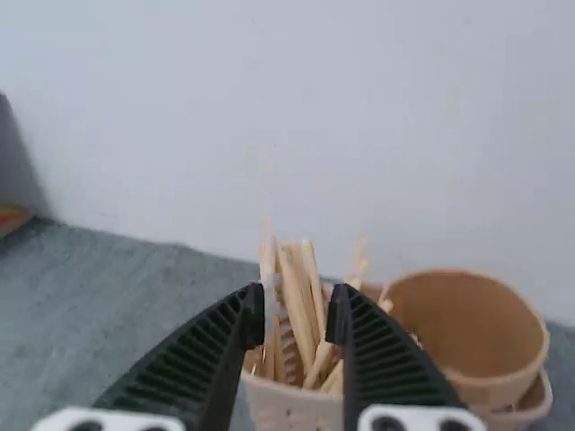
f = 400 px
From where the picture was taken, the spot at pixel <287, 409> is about 200 mm away.
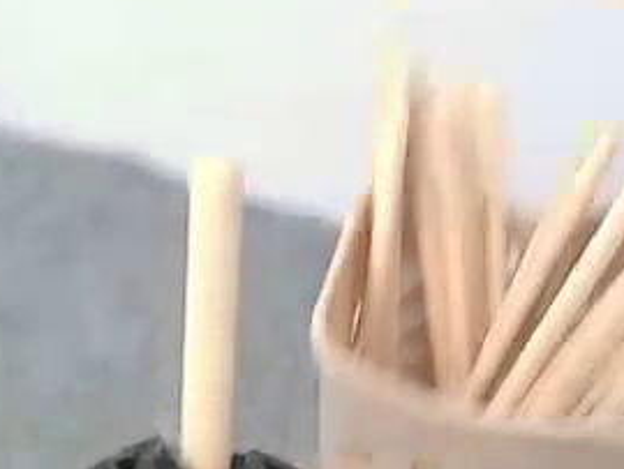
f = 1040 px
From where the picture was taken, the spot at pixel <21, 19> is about 520 mm away.
